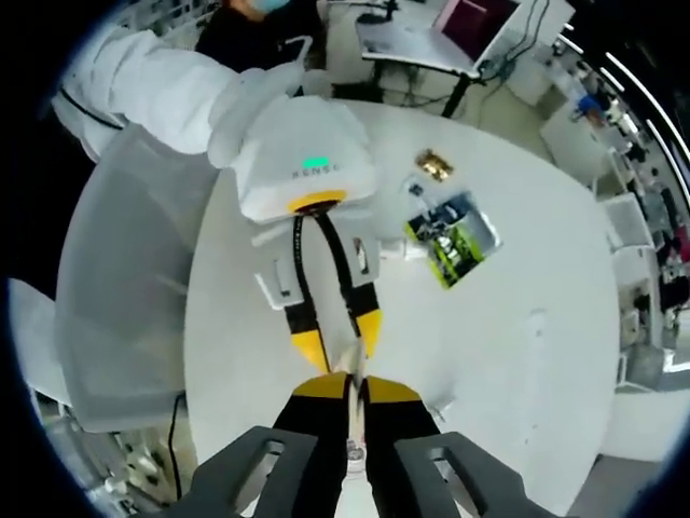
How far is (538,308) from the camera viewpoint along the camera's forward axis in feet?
1.09

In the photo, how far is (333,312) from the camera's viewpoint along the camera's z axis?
0.29 metres

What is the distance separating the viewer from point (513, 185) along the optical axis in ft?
1.31

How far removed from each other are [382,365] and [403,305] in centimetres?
8.4

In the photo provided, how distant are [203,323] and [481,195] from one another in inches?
20.00

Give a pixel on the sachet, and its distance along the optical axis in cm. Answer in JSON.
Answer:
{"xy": [453, 239], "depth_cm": 33.2}

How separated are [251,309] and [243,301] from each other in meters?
0.02

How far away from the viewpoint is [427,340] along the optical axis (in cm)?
29.2

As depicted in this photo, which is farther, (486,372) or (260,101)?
(486,372)

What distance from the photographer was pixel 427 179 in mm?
361

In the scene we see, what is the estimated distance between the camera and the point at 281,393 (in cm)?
25.0

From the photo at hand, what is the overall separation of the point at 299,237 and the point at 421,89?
6.548 feet

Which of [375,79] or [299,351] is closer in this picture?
[299,351]

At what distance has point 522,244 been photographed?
36.0 cm

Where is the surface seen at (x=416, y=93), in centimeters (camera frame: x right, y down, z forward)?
(47.8, -147.0, 144.6)

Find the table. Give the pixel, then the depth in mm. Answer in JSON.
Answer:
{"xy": [539, 356], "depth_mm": 308}

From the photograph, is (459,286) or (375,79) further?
(375,79)

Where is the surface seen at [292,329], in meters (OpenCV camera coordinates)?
(-0.047, 0.043, 0.153)

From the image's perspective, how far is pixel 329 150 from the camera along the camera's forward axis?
79 millimetres
